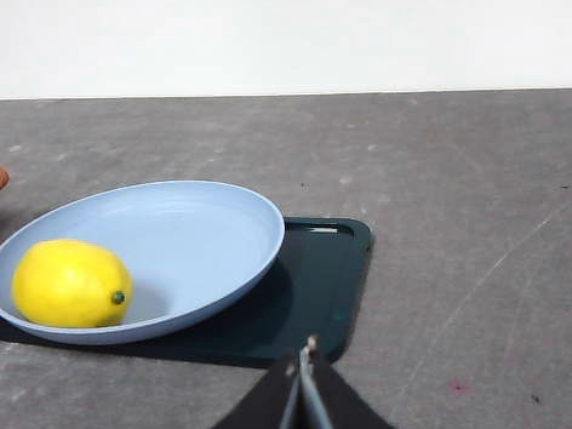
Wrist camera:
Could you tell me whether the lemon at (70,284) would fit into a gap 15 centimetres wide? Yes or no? Yes.
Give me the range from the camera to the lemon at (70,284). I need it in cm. 30.1 centimetres.
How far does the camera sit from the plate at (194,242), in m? 0.412 metres.
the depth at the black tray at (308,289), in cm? 36.1 centimetres.
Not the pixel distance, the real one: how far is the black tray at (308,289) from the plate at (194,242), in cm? 10.5 centimetres.
